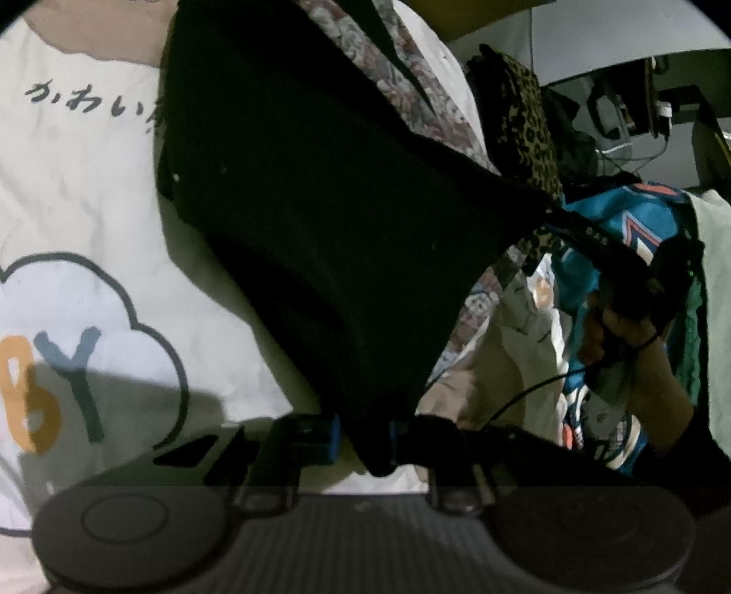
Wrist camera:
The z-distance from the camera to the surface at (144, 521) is 5 centimeters.
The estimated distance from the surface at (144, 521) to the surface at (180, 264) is 11 centimeters.
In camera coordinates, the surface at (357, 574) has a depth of 4 centimeters.
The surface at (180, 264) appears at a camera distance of 13 centimeters.
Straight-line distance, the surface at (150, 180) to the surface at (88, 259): 5 centimeters.
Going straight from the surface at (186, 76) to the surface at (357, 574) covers 20 centimeters.
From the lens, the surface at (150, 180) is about 12 centimeters away.
